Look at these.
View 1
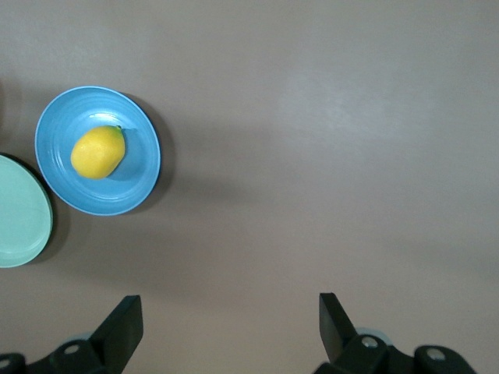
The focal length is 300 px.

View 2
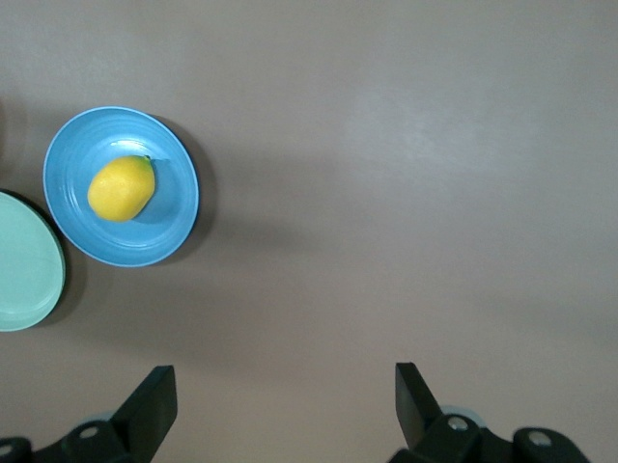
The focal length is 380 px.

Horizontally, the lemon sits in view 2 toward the left.
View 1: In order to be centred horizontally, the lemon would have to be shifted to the right.
